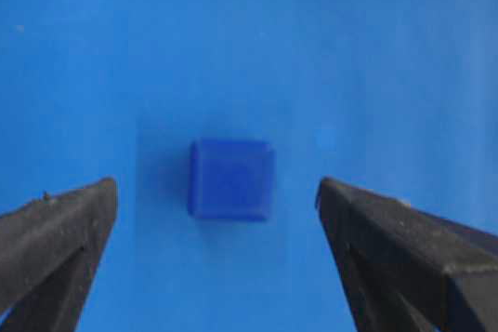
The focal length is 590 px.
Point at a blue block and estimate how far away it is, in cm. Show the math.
Pixel: (230, 179)
Edges: (188, 178), (273, 181)
Span in pixels = √((273 - 188)² + (181 - 178)²) = 85 px
Actual span ≈ 3.9 cm
Distance from the camera = focal length × actual span / span in pixels = 590 × 3.9 / 85 = 27.1 cm
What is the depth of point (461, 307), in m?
0.087
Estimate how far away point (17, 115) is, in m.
0.308
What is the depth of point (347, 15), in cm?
31.2
